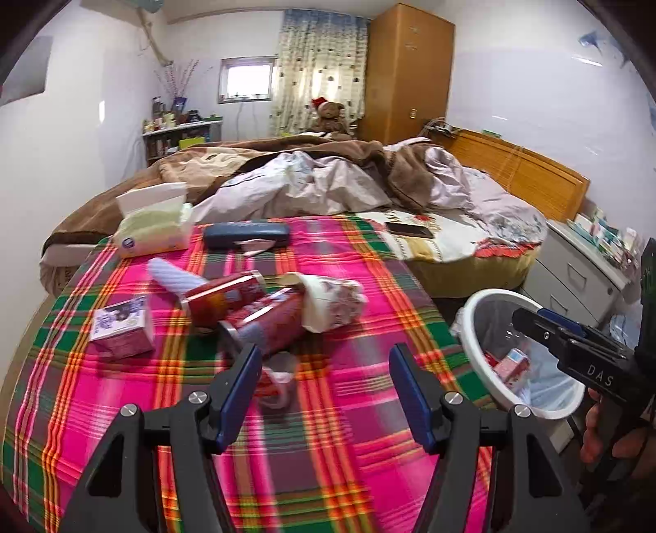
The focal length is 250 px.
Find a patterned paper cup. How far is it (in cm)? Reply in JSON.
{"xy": [332, 301], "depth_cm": 23.6}
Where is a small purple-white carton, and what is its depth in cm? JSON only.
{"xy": [121, 324], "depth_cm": 19.3}
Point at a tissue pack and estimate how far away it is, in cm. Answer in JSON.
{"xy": [152, 230], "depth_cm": 33.2}
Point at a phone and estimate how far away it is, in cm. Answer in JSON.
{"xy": [410, 230], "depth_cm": 76.8}
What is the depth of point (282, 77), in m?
1.834
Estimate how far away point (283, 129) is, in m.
2.192
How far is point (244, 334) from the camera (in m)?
0.197
